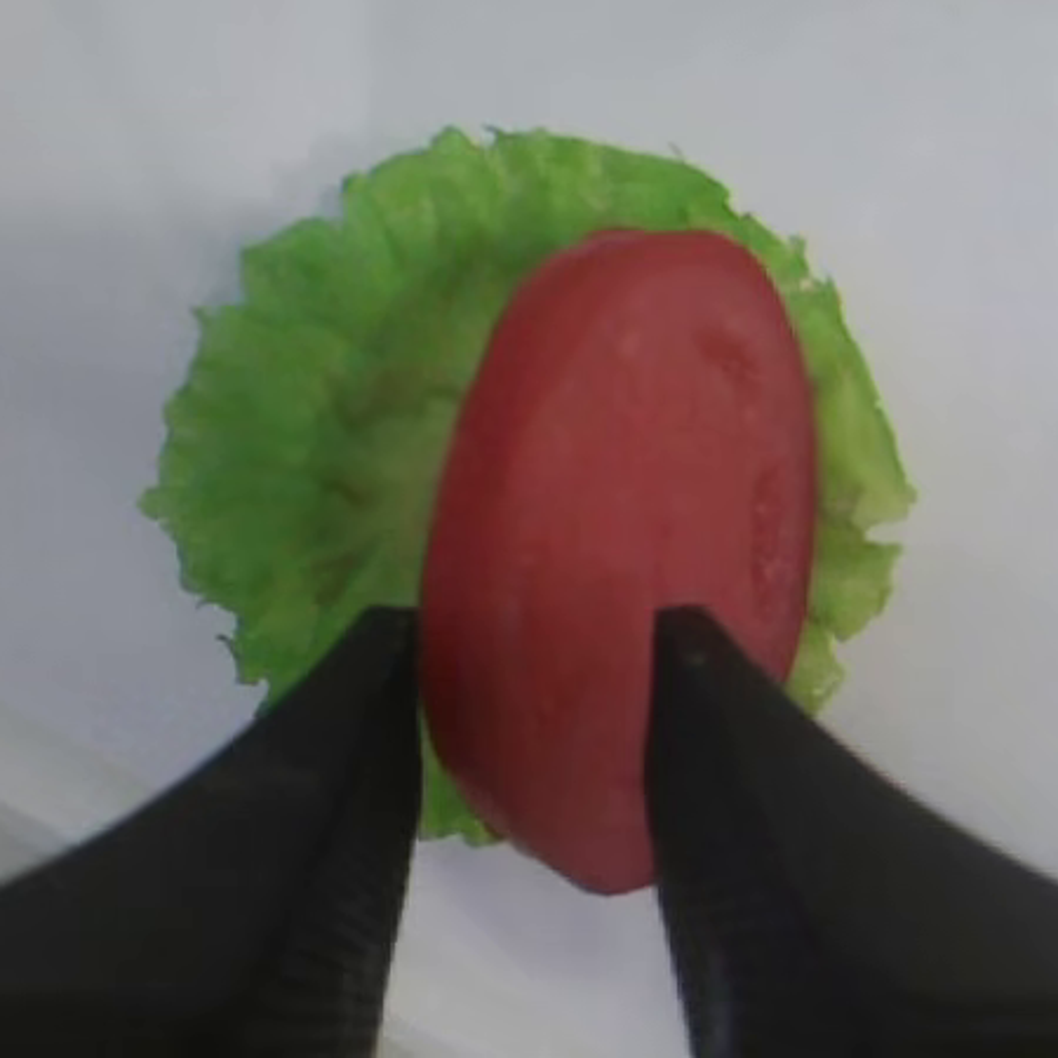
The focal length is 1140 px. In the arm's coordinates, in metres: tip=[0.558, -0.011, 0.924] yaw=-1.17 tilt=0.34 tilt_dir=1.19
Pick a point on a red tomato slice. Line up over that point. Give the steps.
Red tomato slice: pixel (626, 539)
Going straight down, the gripper lands at: (533, 693)
Gap right in the picture ≈ 0.010 m
Gap up in the picture ≈ 0.018 m
Picture right, in the arm's axes = (cos(yaw), sin(yaw)) = (cos(-1.17), sin(-1.17)) = (0.390, -0.921)
Picture up, in the arm's axes = (-sin(yaw), cos(yaw)) = (0.921, 0.390)
Move = gap right * picture right + gap up * picture up = 0.010 * (0.390, -0.921) + 0.018 * (0.921, 0.390) = (0.020, -0.002) m
Goal = tip + move = (0.558, -0.011) + (0.020, -0.002) = (0.578, -0.013) m
Length of the move = sqrt(0.020^2 + (-0.002)^2) = 0.02010 m
Lined up before moving (within 0.02 m)? 0.02010 >= 0.02, so no
